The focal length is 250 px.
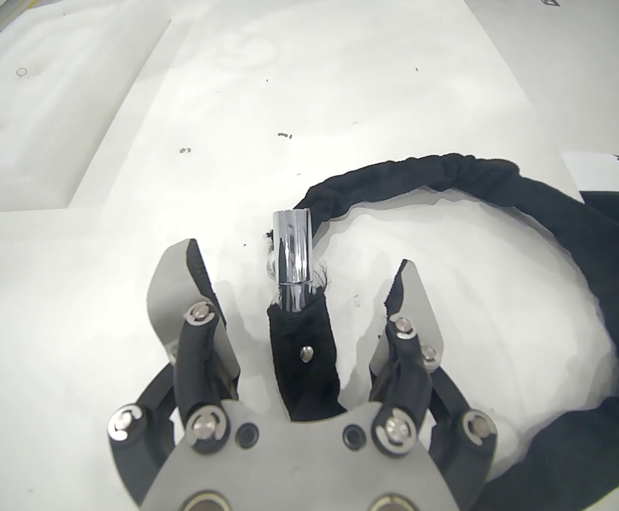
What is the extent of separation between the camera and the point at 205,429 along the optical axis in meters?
0.056

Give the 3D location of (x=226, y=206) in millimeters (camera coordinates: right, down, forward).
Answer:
(-57, -34, 173)

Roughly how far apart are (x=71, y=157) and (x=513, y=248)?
32.0 centimetres

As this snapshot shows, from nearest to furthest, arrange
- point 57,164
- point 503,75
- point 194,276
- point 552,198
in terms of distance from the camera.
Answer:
point 194,276
point 552,198
point 57,164
point 503,75

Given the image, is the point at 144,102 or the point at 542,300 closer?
the point at 542,300

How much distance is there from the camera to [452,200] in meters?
0.166

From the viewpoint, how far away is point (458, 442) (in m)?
0.065

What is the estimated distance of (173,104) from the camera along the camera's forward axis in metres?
0.224

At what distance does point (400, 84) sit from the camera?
221 mm

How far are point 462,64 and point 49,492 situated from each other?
1.408ft

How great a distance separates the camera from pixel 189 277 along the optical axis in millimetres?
95

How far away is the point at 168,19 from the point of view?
29.8cm

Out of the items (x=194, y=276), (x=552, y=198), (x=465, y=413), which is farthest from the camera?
(x=552, y=198)

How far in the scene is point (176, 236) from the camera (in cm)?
16.4

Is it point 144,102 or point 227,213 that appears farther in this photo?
point 144,102

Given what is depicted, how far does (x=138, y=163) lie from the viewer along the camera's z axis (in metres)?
0.194

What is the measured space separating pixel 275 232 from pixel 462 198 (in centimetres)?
12.9

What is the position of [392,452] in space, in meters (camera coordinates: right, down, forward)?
(0.018, 0.043, 0.054)

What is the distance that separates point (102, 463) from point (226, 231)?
0.140 metres

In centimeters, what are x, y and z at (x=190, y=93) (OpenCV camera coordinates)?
(-11.2, -15.3, 23.0)

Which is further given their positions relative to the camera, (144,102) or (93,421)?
(144,102)

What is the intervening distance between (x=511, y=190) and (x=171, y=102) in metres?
0.280

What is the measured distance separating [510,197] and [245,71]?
251mm
